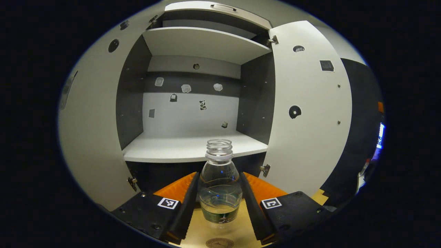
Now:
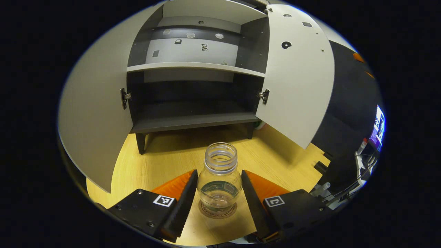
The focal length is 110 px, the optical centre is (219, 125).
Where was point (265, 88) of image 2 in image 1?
[266, 162]
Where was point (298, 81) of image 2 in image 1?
[301, 163]
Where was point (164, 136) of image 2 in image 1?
hidden
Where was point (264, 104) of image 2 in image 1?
[264, 176]
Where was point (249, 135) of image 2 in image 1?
hidden
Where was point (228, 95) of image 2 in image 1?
hidden
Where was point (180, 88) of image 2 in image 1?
hidden
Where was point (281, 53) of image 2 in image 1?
[287, 125]
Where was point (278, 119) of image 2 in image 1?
hidden
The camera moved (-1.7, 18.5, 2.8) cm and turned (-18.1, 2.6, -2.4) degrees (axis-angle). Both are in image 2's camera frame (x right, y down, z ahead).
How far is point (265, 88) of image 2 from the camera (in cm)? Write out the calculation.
Match in image 1: (266, 162)
Lens distortion: too large to triangulate
Depth ≈ 33.6 cm
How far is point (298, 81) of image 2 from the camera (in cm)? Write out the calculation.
Match in image 1: (301, 163)
Lens distortion: too large to triangulate
Depth ≈ 21.9 cm
